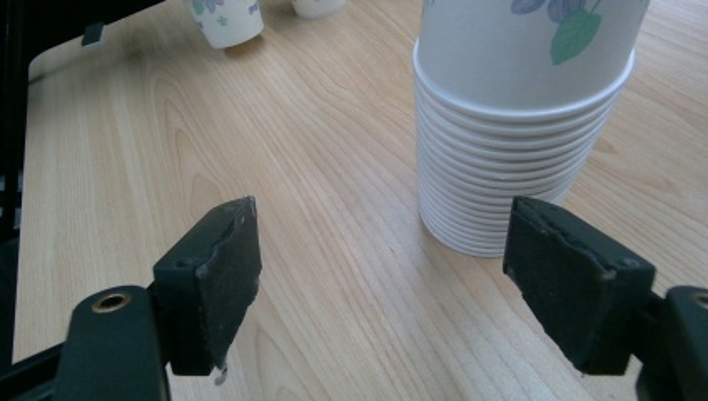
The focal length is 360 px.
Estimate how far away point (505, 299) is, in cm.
17.3
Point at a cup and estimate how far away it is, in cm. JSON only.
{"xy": [229, 20], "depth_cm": 31.3}
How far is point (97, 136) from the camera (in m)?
0.305
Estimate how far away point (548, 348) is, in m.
0.157
